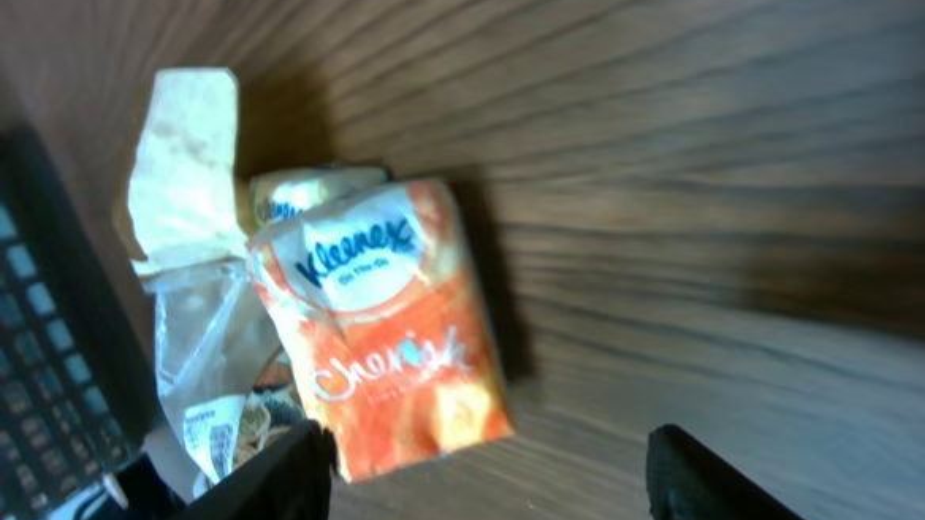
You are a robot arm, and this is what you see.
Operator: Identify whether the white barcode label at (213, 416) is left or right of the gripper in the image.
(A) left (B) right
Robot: A
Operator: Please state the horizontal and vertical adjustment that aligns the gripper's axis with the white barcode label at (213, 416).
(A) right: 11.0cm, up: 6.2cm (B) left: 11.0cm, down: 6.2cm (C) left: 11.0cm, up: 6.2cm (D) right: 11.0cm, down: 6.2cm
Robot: B
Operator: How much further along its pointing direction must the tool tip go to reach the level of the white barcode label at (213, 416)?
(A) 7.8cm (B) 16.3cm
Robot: A
